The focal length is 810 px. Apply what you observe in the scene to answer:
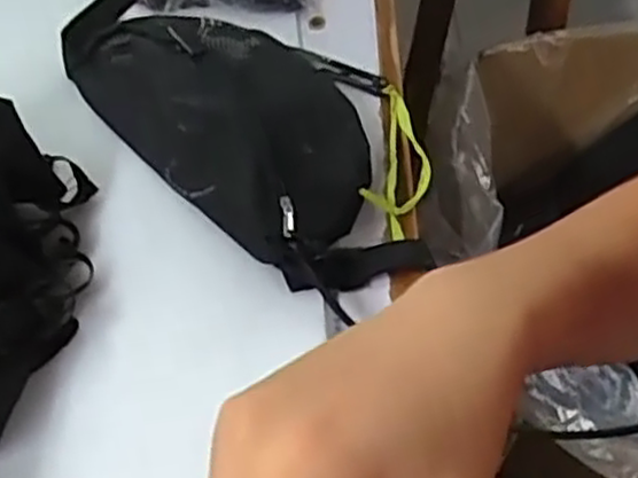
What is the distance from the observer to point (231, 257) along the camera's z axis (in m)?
0.549

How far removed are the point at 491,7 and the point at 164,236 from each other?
1080 mm

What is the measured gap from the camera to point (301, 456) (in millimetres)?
186

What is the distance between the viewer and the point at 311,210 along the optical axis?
53.6 cm

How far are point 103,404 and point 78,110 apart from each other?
0.269 metres

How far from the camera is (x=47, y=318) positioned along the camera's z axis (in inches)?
20.40

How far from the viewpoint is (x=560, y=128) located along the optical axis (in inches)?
41.48

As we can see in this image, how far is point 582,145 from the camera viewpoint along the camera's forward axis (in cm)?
107.1

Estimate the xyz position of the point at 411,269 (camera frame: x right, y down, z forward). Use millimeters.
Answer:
(64, 22, 562)

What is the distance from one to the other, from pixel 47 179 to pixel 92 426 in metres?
0.193

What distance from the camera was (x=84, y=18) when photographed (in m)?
0.679

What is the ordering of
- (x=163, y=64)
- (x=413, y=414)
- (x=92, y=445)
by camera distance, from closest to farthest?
(x=413, y=414), (x=92, y=445), (x=163, y=64)

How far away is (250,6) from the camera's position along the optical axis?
72.7 centimetres

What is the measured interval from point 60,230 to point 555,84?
26.63 inches

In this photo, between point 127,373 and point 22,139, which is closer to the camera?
point 127,373

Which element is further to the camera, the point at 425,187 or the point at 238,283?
the point at 425,187

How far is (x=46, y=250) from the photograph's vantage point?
56.2cm

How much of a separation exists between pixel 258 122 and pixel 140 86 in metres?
0.120

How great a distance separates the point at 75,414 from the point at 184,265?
0.399 feet

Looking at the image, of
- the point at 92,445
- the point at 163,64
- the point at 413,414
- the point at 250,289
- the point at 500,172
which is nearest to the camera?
the point at 413,414

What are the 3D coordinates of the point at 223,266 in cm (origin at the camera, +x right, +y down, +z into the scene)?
(-6.4, 1.9, 54.7)

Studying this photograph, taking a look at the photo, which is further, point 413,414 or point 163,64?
point 163,64

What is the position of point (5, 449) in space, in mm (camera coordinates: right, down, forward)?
(-186, 125, 475)
